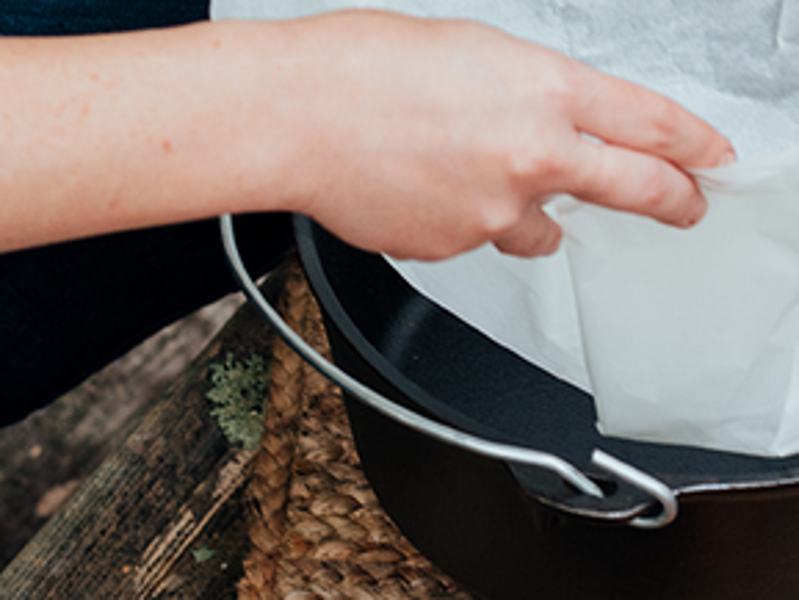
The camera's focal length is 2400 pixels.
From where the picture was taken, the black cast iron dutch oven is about 801 millimetres away.
